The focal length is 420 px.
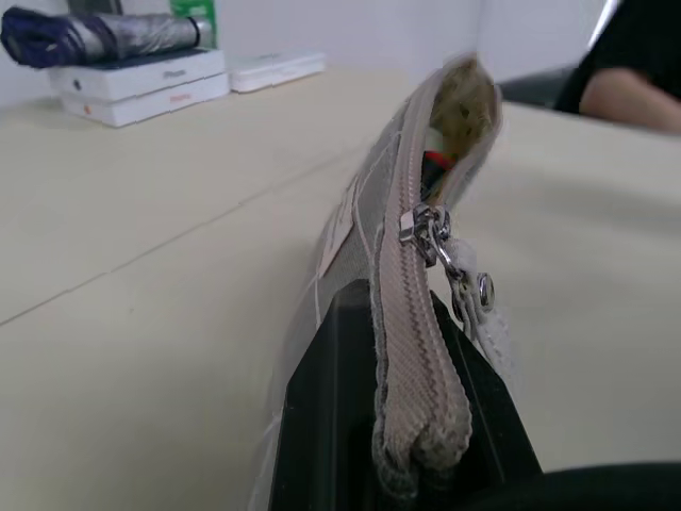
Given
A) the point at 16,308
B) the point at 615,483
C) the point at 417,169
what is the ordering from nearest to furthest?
the point at 615,483 < the point at 417,169 < the point at 16,308

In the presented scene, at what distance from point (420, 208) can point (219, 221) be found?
0.722 feet

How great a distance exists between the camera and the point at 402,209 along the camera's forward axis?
0.08 metres

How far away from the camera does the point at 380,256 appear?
0.07 meters

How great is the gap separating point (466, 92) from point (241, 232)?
17.6cm

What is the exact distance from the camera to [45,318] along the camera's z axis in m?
0.20

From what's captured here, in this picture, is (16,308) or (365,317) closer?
(365,317)

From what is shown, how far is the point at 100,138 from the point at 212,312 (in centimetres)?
29.5

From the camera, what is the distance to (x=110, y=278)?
228 mm

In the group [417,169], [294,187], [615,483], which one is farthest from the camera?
[294,187]

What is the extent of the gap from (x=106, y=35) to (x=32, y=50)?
7.1 centimetres

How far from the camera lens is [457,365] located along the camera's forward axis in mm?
63

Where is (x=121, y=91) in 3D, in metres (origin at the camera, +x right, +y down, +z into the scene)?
(-0.218, -0.170, 0.418)

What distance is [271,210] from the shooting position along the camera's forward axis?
0.957 ft

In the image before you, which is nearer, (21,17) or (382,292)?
(382,292)

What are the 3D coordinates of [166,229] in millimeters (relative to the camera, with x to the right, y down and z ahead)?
(-111, -19, 271)

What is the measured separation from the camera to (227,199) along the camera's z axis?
0.999 ft

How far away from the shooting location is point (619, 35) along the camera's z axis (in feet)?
2.59

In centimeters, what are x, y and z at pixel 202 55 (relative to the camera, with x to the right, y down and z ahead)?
(-16.1, -24.2, 49.3)

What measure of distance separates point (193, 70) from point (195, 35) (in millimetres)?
65

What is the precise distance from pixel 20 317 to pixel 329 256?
0.17 meters

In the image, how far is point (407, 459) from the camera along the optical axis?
0.182 ft

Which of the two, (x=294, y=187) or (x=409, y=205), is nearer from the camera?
(x=409, y=205)
